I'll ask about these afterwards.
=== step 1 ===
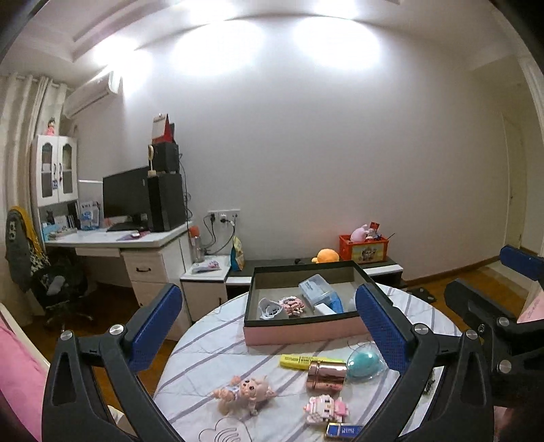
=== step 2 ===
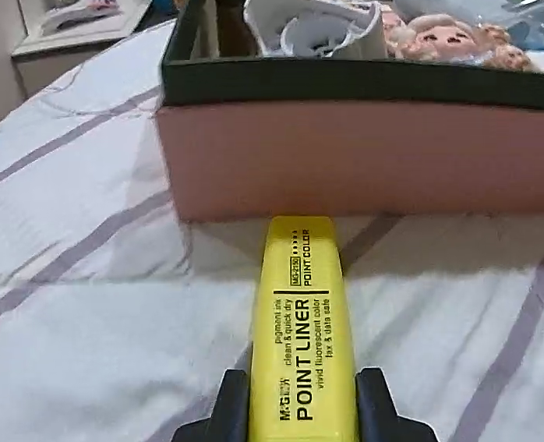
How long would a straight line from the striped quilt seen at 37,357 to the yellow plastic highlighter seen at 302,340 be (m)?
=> The real-world distance between the striped quilt seen at 37,357 and the yellow plastic highlighter seen at 302,340 is approximately 0.08m.
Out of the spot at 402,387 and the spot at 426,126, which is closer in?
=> In this photo, of the spot at 402,387 and the spot at 426,126, the one closer to the camera is the spot at 402,387.
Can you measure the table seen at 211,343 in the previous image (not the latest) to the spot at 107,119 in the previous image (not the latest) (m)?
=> The Euclidean distance from the table seen at 211,343 in the previous image (not the latest) to the spot at 107,119 in the previous image (not the latest) measures 2.19m.
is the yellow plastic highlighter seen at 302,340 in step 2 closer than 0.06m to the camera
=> nope
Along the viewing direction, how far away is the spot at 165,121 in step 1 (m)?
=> The spot at 165,121 in step 1 has a depth from the camera of 1.18m.
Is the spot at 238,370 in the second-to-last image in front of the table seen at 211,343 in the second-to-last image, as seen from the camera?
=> yep
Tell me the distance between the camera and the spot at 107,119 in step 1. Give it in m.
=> The spot at 107,119 in step 1 has a depth from the camera of 1.41m.
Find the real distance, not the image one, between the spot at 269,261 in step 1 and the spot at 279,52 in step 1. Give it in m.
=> The spot at 269,261 in step 1 and the spot at 279,52 in step 1 sit about 1.68m from each other.
